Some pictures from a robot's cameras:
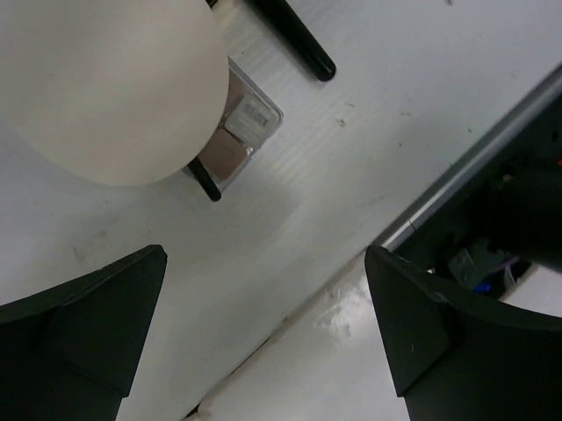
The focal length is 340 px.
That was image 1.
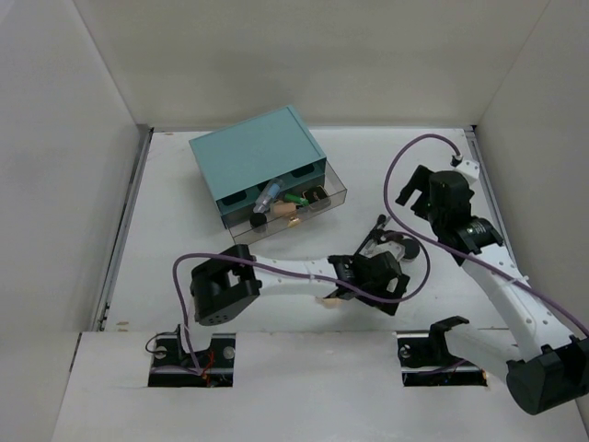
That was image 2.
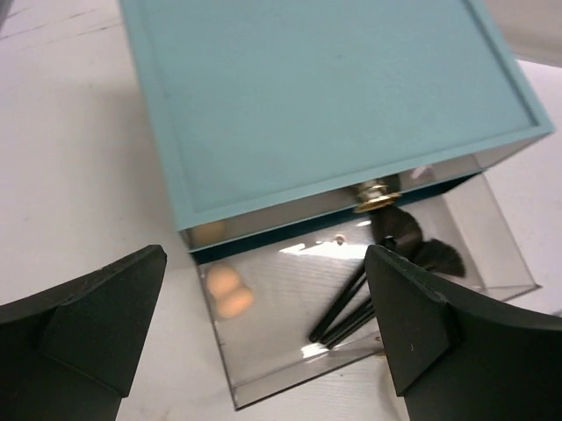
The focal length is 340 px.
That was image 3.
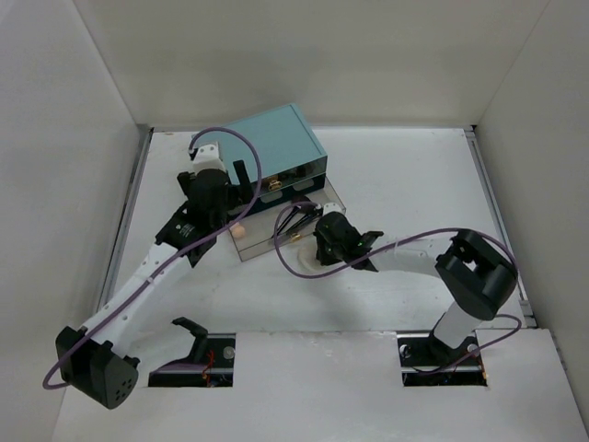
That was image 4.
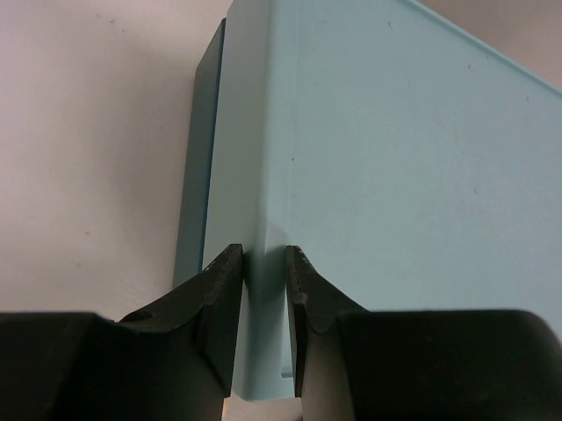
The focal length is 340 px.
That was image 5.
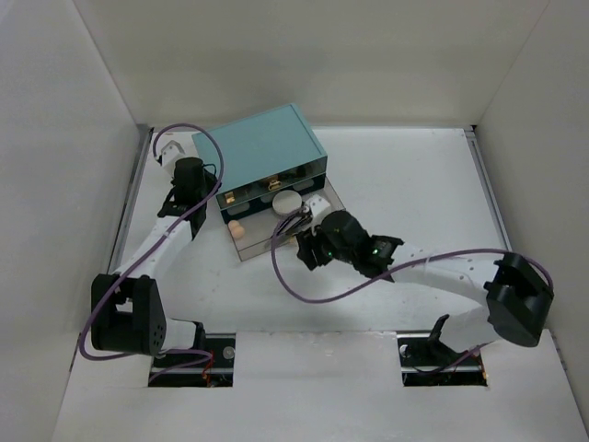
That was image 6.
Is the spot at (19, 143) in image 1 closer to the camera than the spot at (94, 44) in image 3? Yes.
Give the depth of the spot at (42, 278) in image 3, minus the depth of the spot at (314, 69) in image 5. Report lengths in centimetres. 17.0
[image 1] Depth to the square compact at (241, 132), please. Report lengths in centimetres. 16.0
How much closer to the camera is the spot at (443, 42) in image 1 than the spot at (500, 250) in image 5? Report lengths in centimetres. 4.5
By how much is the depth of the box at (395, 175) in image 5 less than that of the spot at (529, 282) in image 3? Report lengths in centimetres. 23.3
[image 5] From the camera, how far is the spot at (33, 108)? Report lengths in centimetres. 25.0
